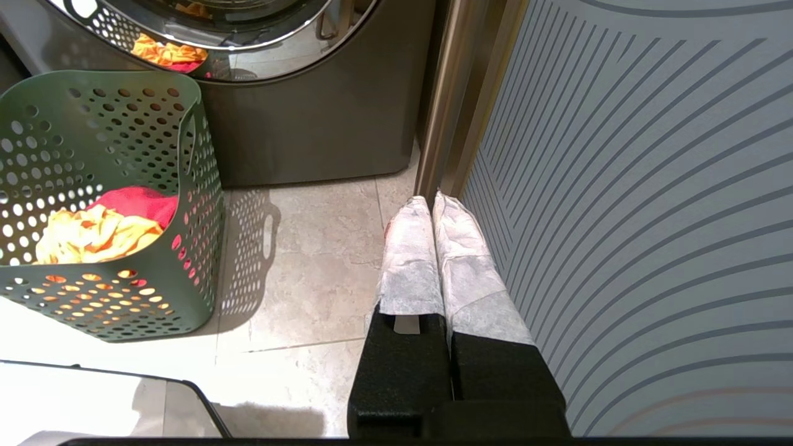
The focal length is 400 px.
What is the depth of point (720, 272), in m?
0.18
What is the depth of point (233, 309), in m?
0.77
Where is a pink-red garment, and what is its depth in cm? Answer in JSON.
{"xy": [136, 200], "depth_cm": 70.2}
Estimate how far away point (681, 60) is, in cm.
19.0
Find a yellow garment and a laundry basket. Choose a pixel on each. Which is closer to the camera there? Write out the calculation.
Yellow garment: at (169, 54), depth ≈ 64.6 cm
Laundry basket: at (103, 129), depth ≈ 73.0 cm
Compare the depths: 64.6 < 73.0
Closer to the camera: yellow garment
